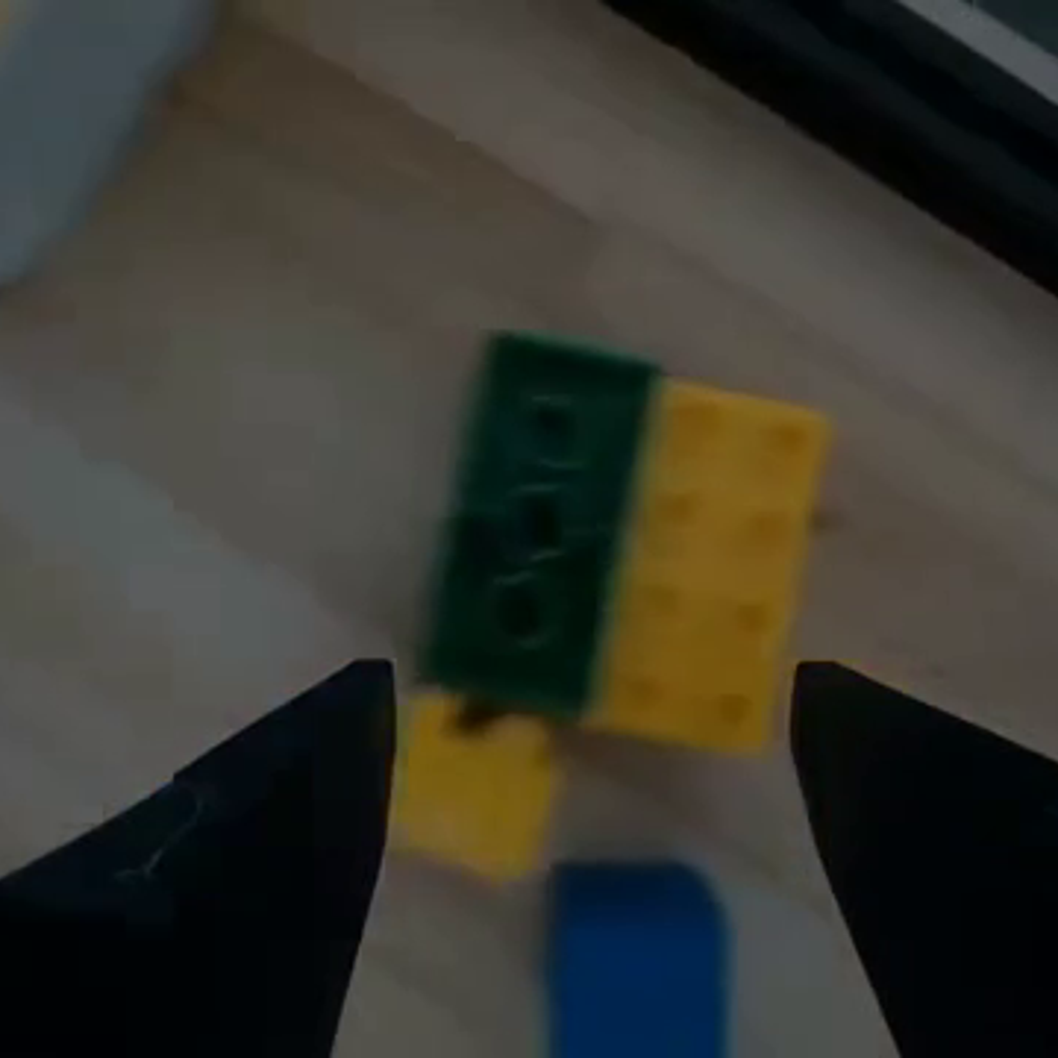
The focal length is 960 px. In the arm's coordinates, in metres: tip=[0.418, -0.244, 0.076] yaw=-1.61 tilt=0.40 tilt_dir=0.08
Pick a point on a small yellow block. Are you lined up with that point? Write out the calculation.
Small yellow block: pixel (477, 792)
Where the gripper would land: (586, 651)
Gap right in the picture ≈ -0.018 m
Gap up in the picture ≈ -0.023 m
Picture right, in the arm's axes = (cos(yaw), sin(yaw)) = (cos(-1.61), sin(-1.61)) = (-0.039, -0.999)
Picture up, in the arm's axes = (-sin(yaw), cos(yaw)) = (0.999, -0.039)
Move = gap right × picture right + gap up × picture up = -0.018 × (-0.039, -0.999) + (-0.023) × (0.999, -0.039) = (-0.022, 0.019) m
Goal = tip + move = (0.418, -0.244) + (-0.022, 0.019) = (0.396, -0.225) m
Length of the move = √((-0.022)² + 0.019²) = 0.029 m
Lined up (within 0.02 m)? 0.029 ≥ 0.02, so no
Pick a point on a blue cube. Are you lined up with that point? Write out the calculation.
Blue cube: pixel (636, 927)
Where the gripper would land: (586, 651)
Gap right in the picture ≈ 0.009 m
Gap up in the picture ≈ -0.047 m
Picture right, in the arm's axes = (cos(yaw), sin(yaw)) = (cos(-1.61), sin(-1.61)) = (-0.039, -0.999)
Picture up, in the arm's axes = (-sin(yaw), cos(yaw)) = (0.999, -0.039)
Move = gap right × picture right + gap up × picture up = 0.009 × (-0.039, -0.999) + (-0.047) × (0.999, -0.039) = (-0.047, -0.007) m
Goal = tip + move = (0.418, -0.244) + (-0.047, -0.007) = (0.371, -0.251) m
Length of the move = √((-0.047)² + (-0.007)²) = 0.048 m
Lined up (within 0.02 m)? 0.048 ≥ 0.02, so no
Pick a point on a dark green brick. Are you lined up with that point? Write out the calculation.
Dark green brick: pixel (539, 530)
Where the gripper would land: (586, 651)
Gap right in the picture ≈ -0.009 m
Gap up in the picture ≈ 0.022 m
Picture right, in the arm's axes = (cos(yaw), sin(yaw)) = (cos(-1.61), sin(-1.61)) = (-0.039, -0.999)
Picture up, in the arm's axes = (-sin(yaw), cos(yaw)) = (0.999, -0.039)
Move = gap right × picture right + gap up × picture up = -0.009 × (-0.039, -0.999) + 0.022 × (0.999, -0.039) = (0.022, 0.008) m
Goal = tip + move = (0.418, -0.244) + (0.022, 0.008) = (0.440, -0.236) m
Length of the move = √(0.022² + 0.008²) = 0.023 m
Lined up (within 0.02 m)? 0.023 ≥ 0.02, so no
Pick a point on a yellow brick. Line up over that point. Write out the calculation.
Yellow brick: pixel (736, 568)
Where the gripper would land: (586, 651)
Gap right in the picture ≈ 0.026 m
Gap up in the picture ≈ 0.015 m
Picture right, in the arm's axes = (cos(yaw), sin(yaw)) = (cos(-1.61), sin(-1.61)) = (-0.039, -0.999)
Picture up, in the arm's axes = (-sin(yaw), cos(yaw)) = (0.999, -0.039)
Move = gap right × picture right + gap up × picture up = 0.026 × (-0.039, -0.999) + 0.015 × (0.999, -0.039) = (0.014, -0.027) m
Goal = tip + move = (0.418, -0.244) + (0.014, -0.027) = (0.432, -0.271) m
Length of the move = √(0.014² + (-0.027)²) = 0.030 m
Lined up to begin with (within 0.02 m)? 0.030 ≥ 0.02, so no
